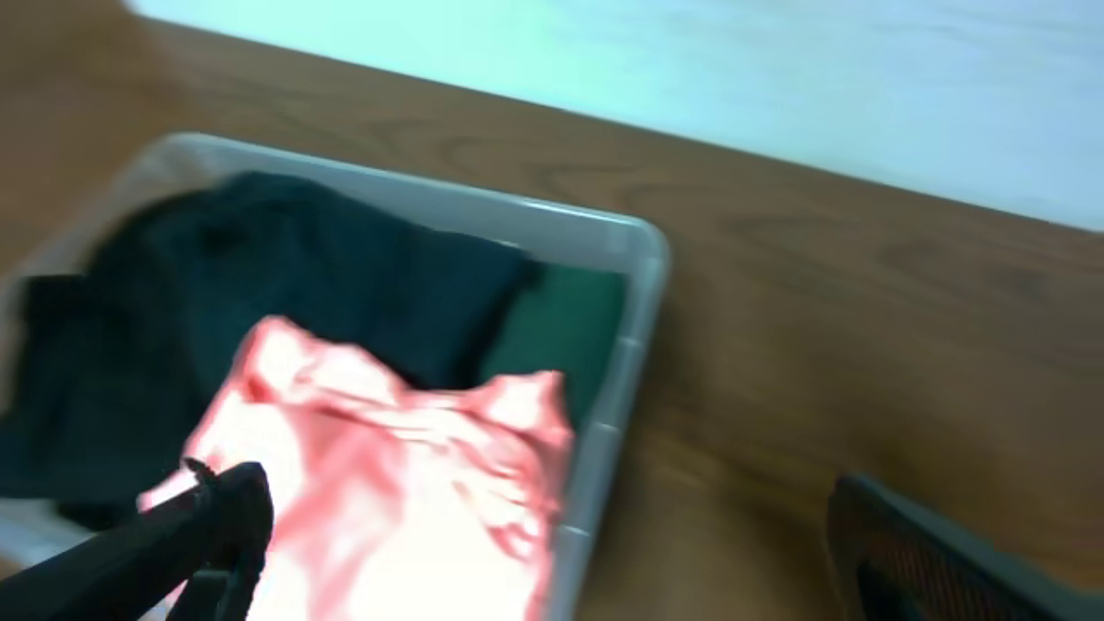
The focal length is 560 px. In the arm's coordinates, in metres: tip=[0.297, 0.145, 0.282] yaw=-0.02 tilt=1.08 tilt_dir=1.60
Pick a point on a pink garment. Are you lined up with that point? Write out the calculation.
Pink garment: at (387, 475)
Going straight down, the gripper lands: below the picture
Gap right in the picture ~ -0.089 m
Gap up in the picture ~ 0.065 m
Picture right, in the arm's axes = (cos(yaw), sin(yaw)) = (cos(-0.02), sin(-0.02)) = (1.000, -0.020)
Picture up, in the arm's axes = (-sin(yaw), cos(yaw)) = (0.020, 1.000)
Move = gap right * picture right + gap up * picture up = -0.089 * (1.000, -0.020) + 0.065 * (0.020, 1.000) = (-0.088, 0.067) m
Goal = tip + move = (0.297, 0.145) + (-0.088, 0.067) = (0.209, 0.212) m
Distance to move = sqrt((-0.088)**2 + 0.067**2) = 0.111 m
Lined up (within 0.02 m)? 0.111 >= 0.02, so no
